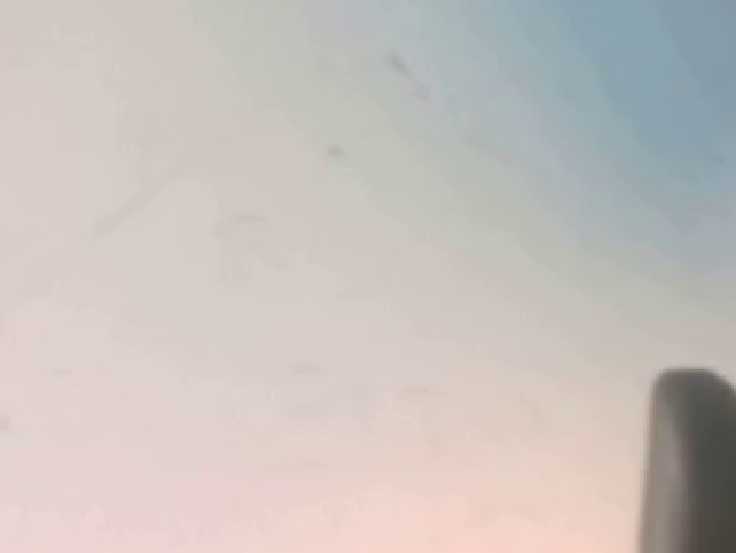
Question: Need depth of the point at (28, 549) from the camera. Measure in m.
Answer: It's about 0.295 meters away.

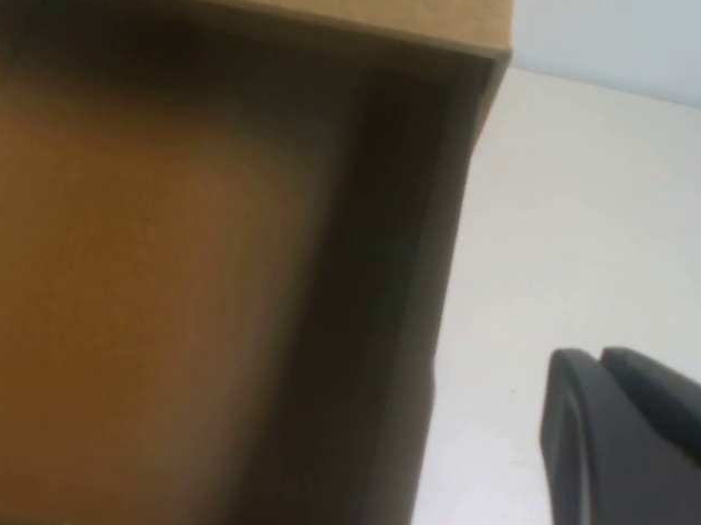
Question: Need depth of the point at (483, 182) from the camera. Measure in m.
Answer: It's about 0.615 meters away.

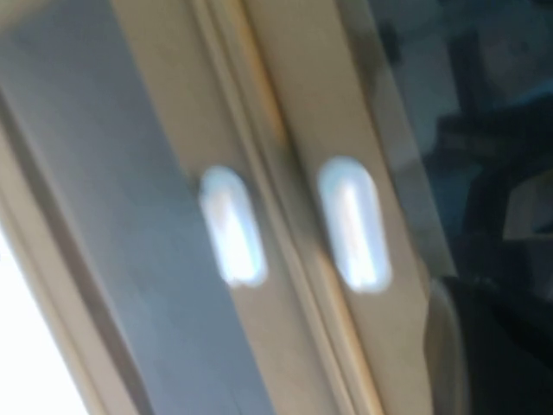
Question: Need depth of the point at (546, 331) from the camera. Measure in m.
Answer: It's about 0.086 meters away.

